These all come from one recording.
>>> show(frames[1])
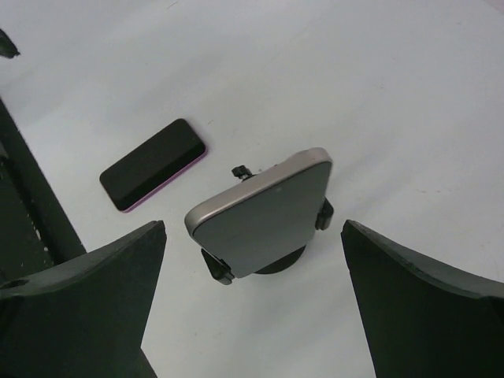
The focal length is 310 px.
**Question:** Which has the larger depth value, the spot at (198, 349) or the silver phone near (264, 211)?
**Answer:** The spot at (198, 349).

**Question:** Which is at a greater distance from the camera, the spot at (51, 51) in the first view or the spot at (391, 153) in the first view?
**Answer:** The spot at (51, 51) in the first view.

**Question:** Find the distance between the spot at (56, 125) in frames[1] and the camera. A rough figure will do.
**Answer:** About 462 millimeters.

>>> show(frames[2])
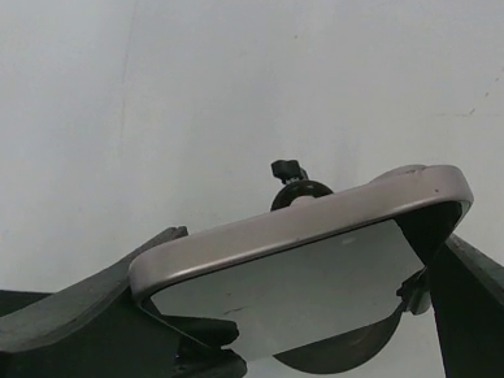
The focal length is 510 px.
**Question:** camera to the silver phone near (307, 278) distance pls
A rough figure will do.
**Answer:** About 117 millimeters.

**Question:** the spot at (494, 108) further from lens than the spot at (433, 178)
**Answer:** Yes.

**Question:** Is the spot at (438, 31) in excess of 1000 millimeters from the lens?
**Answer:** No.

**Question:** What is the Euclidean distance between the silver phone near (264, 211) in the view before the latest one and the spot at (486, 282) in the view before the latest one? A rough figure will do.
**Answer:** About 91 millimeters.

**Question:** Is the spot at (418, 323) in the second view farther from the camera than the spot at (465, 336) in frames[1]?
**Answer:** Yes.

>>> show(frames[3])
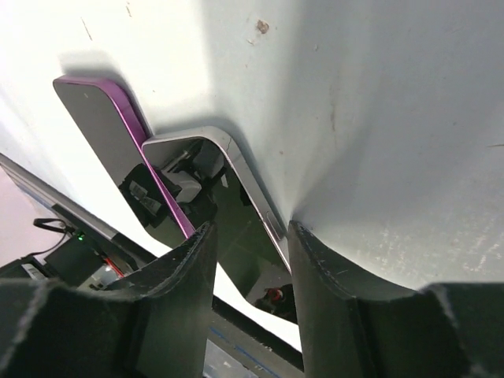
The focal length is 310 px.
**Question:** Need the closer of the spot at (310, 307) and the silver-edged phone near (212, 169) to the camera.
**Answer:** The spot at (310, 307).

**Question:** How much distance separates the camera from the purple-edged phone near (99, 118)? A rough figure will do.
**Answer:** About 184 millimeters.

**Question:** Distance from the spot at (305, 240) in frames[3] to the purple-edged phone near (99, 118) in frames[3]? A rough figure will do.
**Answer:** About 147 millimeters.

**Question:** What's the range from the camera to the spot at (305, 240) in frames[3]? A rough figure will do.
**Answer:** About 112 millimeters.

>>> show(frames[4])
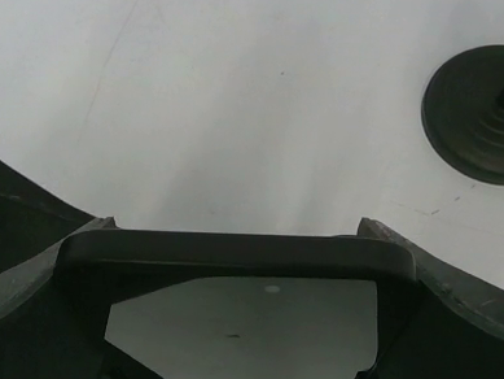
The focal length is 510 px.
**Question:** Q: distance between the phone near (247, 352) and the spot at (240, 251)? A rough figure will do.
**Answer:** About 44 millimeters.

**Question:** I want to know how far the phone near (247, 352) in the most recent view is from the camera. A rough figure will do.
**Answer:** About 126 millimeters.

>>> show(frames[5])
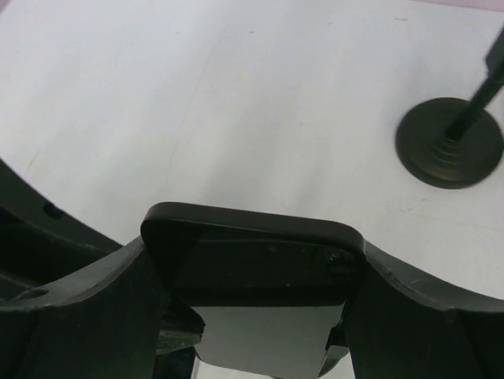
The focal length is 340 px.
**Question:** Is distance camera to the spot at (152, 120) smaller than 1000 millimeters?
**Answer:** Yes.

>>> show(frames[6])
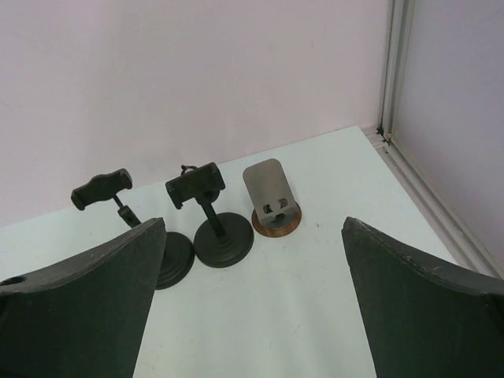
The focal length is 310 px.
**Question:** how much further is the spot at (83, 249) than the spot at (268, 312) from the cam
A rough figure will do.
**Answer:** About 164 millimeters.

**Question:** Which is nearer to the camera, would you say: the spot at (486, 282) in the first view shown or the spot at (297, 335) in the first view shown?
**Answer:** The spot at (486, 282) in the first view shown.

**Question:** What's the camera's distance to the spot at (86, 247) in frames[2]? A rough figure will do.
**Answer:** About 414 millimeters.

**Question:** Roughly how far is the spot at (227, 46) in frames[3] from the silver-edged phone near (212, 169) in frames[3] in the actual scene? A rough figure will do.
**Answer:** About 56 millimeters.

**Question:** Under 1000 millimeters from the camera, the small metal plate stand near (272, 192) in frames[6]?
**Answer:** Yes.

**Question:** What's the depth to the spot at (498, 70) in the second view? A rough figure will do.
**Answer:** About 385 millimeters.

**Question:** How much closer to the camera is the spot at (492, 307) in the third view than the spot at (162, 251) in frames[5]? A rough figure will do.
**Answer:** 84 millimeters.

